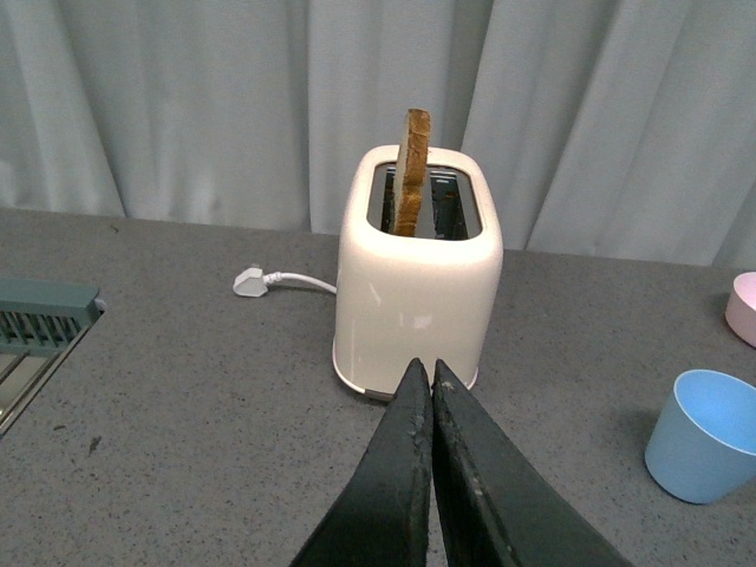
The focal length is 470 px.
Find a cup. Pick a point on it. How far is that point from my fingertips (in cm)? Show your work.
Where the fingertips would meet: pixel (425, 376), depth ≈ 10.2 cm
Cup: pixel (702, 445), depth ≈ 32.8 cm
Forward = object depth - fingertip depth = 32.8 - 10.2 = 22.6 cm
Right of the fingertips ≈ 21.8 cm
Down from the fingertips ≈ 9.1 cm
Total distance = √(forward² + right² + down²) = √(22.6² + 21.8² + 9.1²) = 32.7 cm
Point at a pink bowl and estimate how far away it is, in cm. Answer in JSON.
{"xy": [741, 306], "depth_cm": 53.4}
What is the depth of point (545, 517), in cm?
6.0
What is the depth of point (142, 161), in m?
0.65
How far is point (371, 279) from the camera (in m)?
0.35
